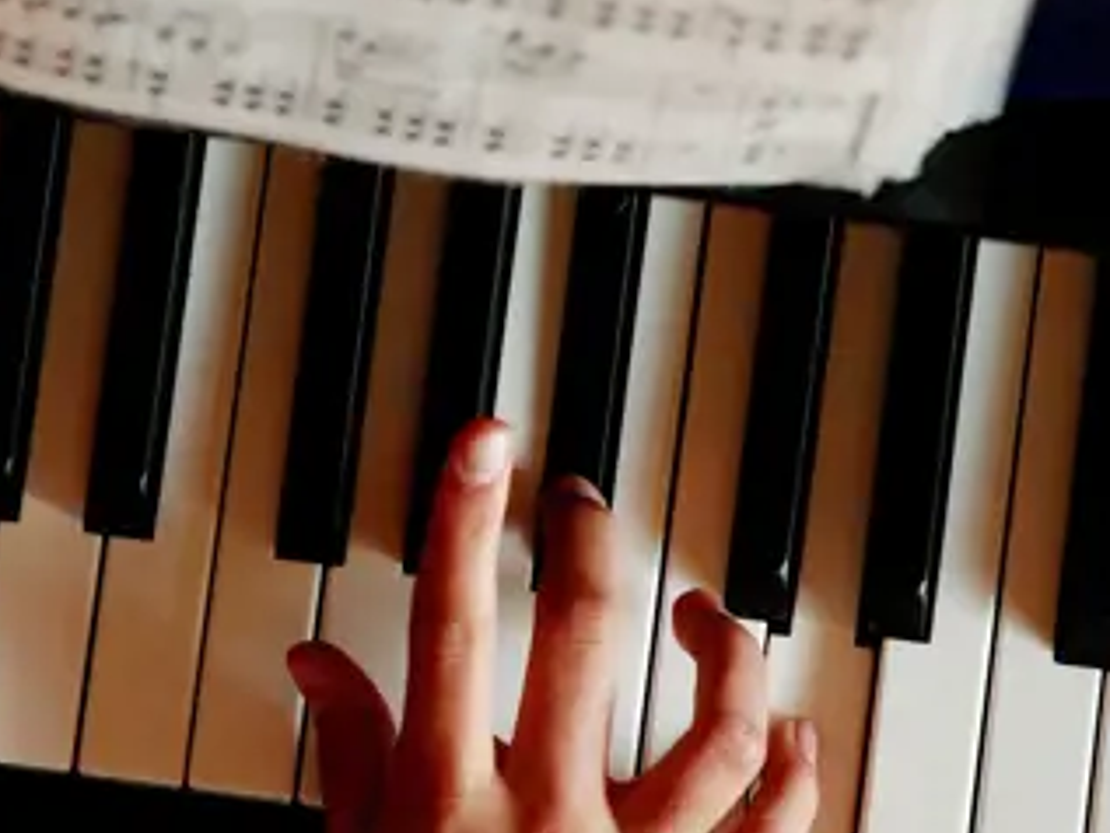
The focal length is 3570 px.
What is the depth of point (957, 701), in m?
0.812
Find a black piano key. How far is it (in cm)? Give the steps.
Location: (915, 439)
Endpoints: (891, 635), (943, 232)
Apparent size = sqrt((943 - 891)**2 + (635 - 232)**2) = 406 px
Physical size ~ 9.0 cm
Distance from the camera = focal length * physical size / apparent size = 3570 * 9.0 / 406 = 79.1 cm
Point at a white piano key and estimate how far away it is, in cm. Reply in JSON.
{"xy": [961, 614], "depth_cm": 81.0}
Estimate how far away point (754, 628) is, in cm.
80.9
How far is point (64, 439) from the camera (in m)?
0.803
